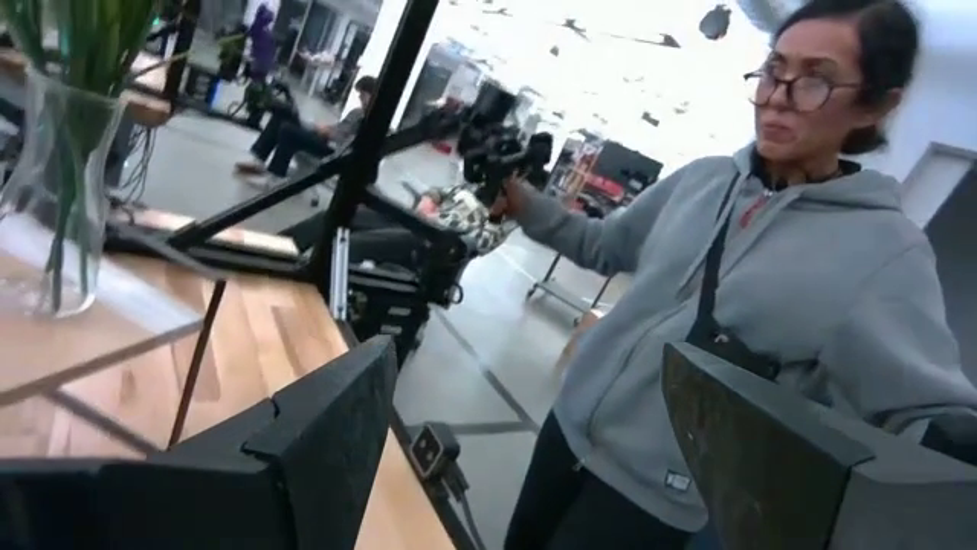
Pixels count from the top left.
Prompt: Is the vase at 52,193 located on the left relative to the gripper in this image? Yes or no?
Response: Yes.

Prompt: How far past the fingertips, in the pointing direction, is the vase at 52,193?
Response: About 20.4 cm, forward only.

